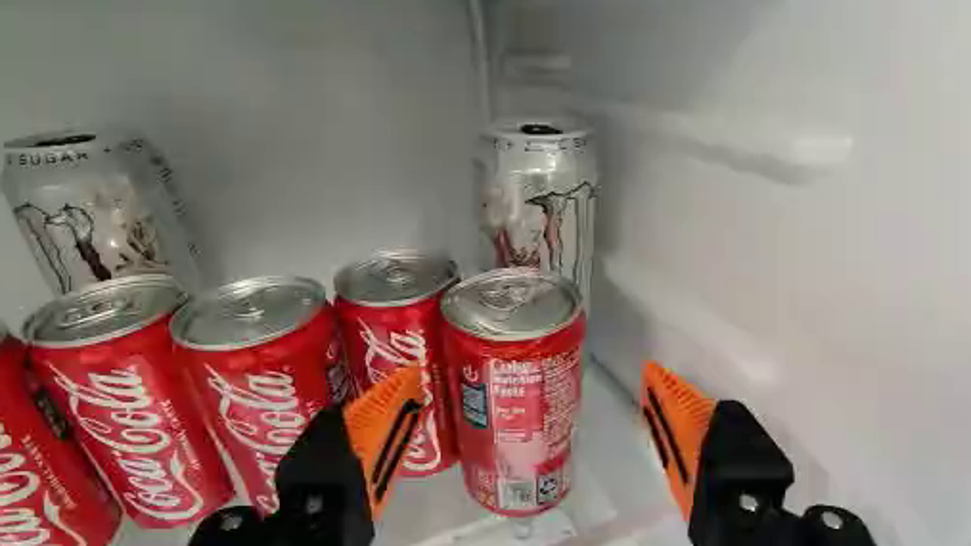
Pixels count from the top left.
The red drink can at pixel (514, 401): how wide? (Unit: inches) The red drink can at pixel (514, 401): about 2.1 inches.
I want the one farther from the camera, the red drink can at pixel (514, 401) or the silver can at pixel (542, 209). the silver can
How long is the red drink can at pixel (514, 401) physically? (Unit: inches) About 4.3 inches, I think.
